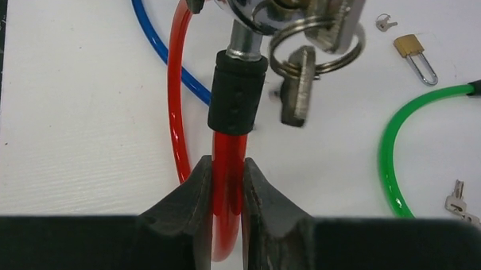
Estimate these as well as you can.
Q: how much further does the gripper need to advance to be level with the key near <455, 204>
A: 0.058 m.
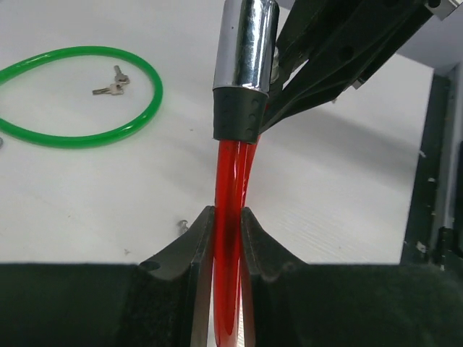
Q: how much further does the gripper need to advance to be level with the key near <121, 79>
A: 0.281 m.
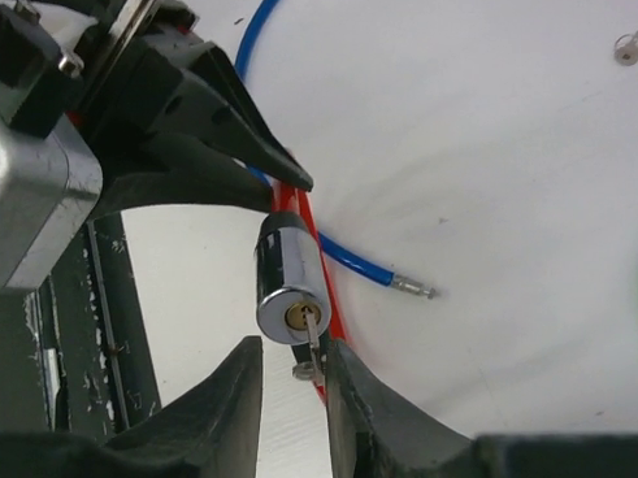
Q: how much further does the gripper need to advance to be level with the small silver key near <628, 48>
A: 0.319 m.
